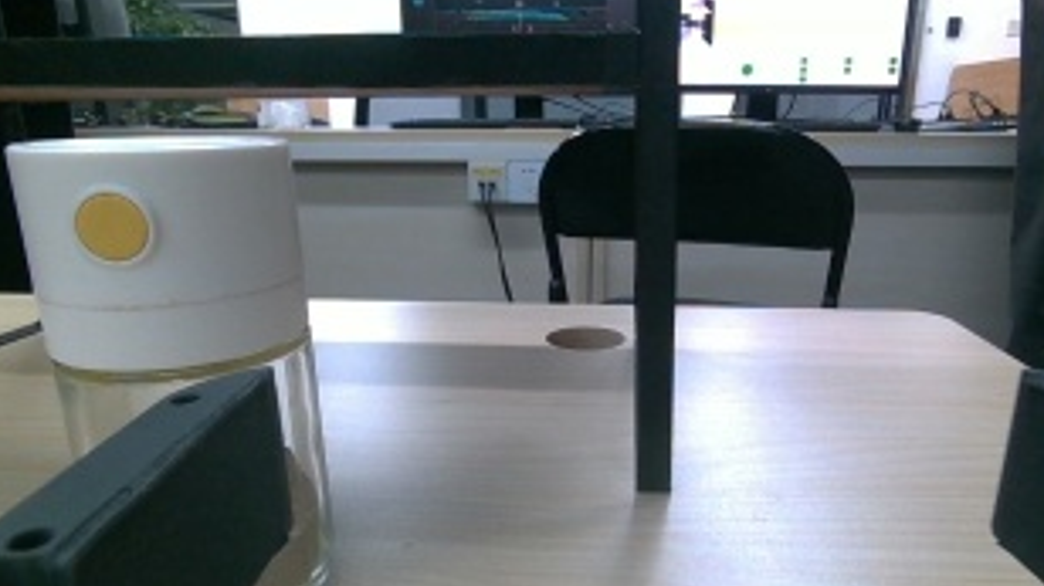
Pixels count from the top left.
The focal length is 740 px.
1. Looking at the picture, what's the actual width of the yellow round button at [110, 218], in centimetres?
Around 1.7 cm.
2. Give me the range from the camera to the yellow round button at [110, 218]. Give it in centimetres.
Around 16.4 cm.
